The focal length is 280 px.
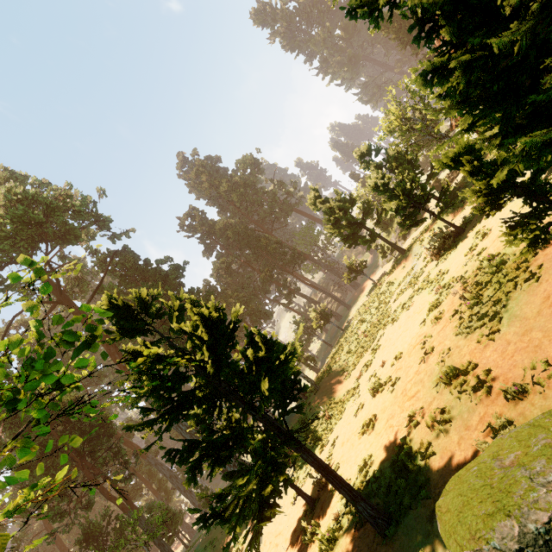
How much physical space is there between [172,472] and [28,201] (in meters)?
34.9

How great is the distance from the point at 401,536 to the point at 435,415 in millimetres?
2809

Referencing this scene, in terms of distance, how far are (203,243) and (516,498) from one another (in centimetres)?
5428

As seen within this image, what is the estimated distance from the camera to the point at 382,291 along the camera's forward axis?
24.6m

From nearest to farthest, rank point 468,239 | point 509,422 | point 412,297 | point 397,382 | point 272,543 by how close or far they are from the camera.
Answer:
point 509,422
point 397,382
point 272,543
point 468,239
point 412,297

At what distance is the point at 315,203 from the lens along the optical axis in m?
28.4

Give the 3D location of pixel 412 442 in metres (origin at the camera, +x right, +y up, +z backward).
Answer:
(3.63, -4.43, -7.33)

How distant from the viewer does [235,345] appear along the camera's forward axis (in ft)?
23.4

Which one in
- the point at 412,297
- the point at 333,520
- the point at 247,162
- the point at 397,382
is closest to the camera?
the point at 333,520

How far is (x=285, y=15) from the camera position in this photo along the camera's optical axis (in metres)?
78.9

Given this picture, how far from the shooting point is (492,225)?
12.3 m

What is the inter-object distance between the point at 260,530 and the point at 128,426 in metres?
3.89

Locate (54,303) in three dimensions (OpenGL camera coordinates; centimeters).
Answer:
(-2291, -281, -2858)

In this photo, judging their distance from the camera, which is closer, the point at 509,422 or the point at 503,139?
the point at 503,139

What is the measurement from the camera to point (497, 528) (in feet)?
8.57

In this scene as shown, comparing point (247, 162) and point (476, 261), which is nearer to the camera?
point (476, 261)

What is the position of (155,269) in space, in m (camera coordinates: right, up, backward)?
(-14.40, 0.77, -33.03)

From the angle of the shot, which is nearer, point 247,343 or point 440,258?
point 247,343

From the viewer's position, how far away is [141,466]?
153 feet

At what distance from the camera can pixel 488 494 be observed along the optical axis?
3021 mm

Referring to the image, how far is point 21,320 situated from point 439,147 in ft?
201

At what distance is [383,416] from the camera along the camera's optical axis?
32.6ft

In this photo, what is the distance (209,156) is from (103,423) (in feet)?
201
